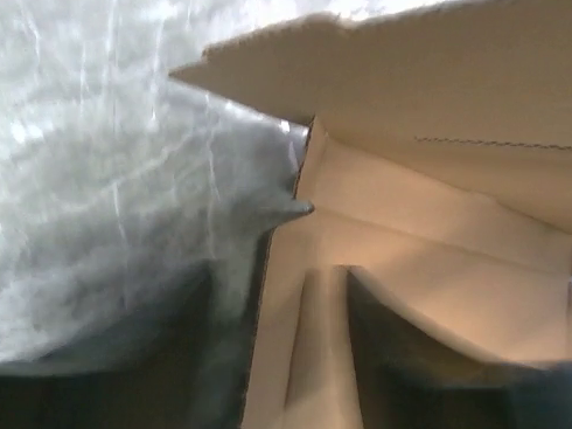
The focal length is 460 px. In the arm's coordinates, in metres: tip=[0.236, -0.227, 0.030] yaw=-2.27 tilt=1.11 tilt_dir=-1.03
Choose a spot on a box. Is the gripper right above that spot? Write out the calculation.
Box: pixel (486, 203)
Where the gripper would land: (252, 273)
Offset right in the image ≈ 0.121 m
Offset up in the image ≈ 0.035 m
Image right, in the arm's axes = (cos(yaw), sin(yaw)) = (cos(-2.27), sin(-2.27)) = (-0.644, -0.765)
Image up, in the arm's axes = (-sin(yaw), cos(yaw)) = (0.765, -0.644)
Move = offset right * image right + offset up * image up = 0.121 * (-0.644, -0.765) + 0.035 * (0.765, -0.644) = (-0.051, -0.115) m
New position = tip + move = (0.236, -0.227) + (-0.051, -0.115) = (0.185, -0.342) m
Distance to move = sqrt((-0.051)^2 + (-0.115)^2) = 0.126 m
Lined up (within 0.02 m)? 0.126 >= 0.02, so no
